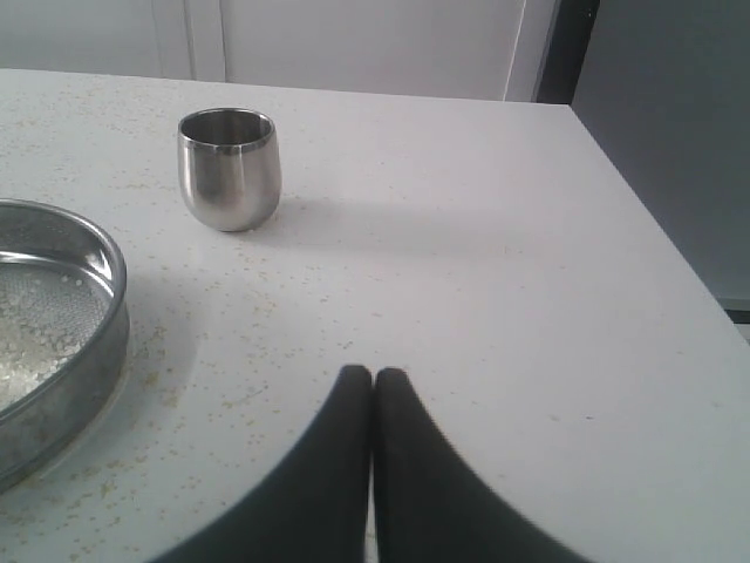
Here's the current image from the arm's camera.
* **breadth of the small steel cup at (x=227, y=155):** 7.3 centimetres
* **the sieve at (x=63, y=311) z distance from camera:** 36.4 centimetres
